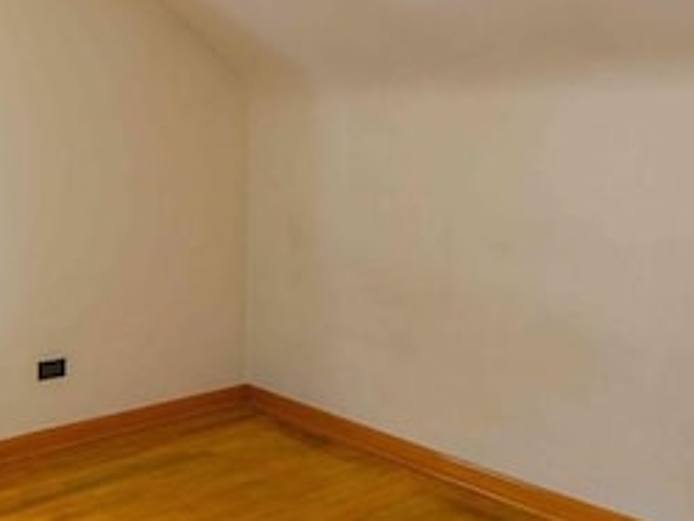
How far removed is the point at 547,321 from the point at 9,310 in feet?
6.91

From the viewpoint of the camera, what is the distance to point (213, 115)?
4.29 meters

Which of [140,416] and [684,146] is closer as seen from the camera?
[684,146]

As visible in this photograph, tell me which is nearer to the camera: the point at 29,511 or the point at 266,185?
the point at 29,511

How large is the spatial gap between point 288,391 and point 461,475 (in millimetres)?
1049

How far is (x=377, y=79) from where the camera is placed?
12.4ft

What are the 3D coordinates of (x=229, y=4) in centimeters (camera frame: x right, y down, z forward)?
(-50, -108, 374)

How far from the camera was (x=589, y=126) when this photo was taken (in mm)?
3211

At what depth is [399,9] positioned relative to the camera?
327 cm

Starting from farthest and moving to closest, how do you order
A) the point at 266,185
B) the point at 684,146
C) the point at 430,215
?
1. the point at 266,185
2. the point at 430,215
3. the point at 684,146

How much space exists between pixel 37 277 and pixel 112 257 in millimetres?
370

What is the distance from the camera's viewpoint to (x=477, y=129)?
3.52m

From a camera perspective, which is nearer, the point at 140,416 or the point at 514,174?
the point at 514,174

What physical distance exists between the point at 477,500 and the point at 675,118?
155 centimetres

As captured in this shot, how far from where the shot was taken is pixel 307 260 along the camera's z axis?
13.9ft

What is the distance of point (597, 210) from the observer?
3230 millimetres

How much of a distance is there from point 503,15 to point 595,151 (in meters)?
0.57

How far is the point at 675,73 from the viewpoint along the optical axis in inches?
117

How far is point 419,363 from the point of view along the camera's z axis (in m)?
3.82

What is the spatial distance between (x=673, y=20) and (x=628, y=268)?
2.74 feet

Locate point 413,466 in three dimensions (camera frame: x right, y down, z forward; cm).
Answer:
(26, 83, 383)

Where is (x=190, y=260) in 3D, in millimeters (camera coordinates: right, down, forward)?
(-749, -3, 4289)

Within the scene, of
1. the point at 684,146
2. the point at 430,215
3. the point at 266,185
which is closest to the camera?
the point at 684,146
